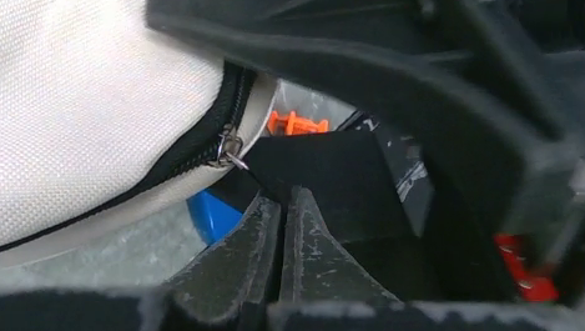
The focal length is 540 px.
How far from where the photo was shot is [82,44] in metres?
0.162

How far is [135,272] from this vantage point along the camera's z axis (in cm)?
30.2

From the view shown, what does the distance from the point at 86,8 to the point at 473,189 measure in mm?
125

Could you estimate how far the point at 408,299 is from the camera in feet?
0.545

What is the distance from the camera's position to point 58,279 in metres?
0.278

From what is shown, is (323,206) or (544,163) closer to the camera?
(544,163)

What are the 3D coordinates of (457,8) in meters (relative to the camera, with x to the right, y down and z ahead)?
(0.039, -0.037, 0.124)

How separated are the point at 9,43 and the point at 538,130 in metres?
0.139

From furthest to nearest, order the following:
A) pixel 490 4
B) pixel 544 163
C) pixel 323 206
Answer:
pixel 323 206 → pixel 490 4 → pixel 544 163

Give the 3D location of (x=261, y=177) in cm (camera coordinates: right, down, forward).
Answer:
(-1.1, 0.4, 19.7)

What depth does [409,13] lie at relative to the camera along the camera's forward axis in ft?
0.468

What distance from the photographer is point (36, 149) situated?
0.155m

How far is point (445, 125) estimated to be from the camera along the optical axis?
10.9 centimetres

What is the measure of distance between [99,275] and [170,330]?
0.271 metres

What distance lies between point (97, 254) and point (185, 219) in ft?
0.170

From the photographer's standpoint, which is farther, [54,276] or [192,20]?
[54,276]

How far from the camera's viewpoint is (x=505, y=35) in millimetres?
111
